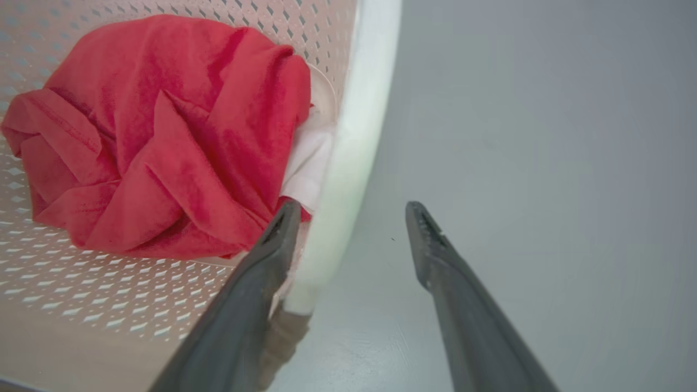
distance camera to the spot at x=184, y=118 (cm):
18.8
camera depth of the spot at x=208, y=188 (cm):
17.0
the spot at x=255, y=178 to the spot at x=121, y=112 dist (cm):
9.9
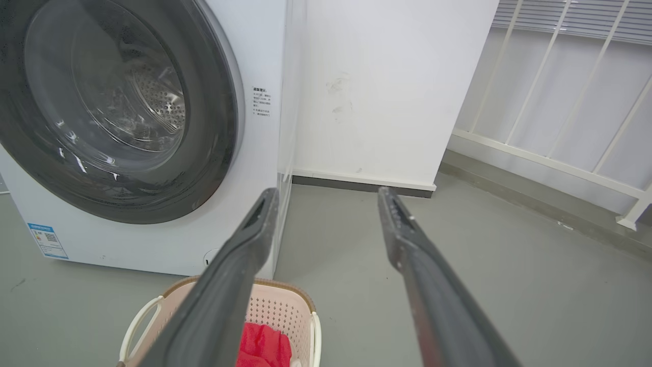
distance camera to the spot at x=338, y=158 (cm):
121.5
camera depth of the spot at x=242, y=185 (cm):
53.0
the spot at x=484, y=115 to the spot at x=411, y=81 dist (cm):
74.8
